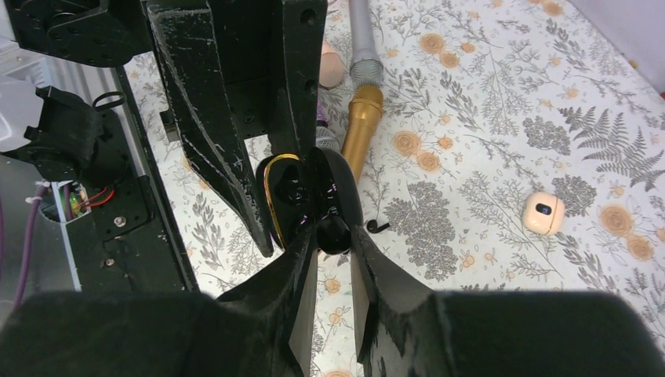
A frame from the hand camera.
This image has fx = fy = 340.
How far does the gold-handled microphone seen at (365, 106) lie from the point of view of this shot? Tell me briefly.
459 mm from the camera.
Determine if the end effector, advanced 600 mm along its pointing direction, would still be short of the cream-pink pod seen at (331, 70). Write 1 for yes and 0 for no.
0
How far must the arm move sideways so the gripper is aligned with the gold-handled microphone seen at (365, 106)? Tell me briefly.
Something like 41 mm right.
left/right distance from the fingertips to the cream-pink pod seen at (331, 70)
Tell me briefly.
Should be 6 mm left.
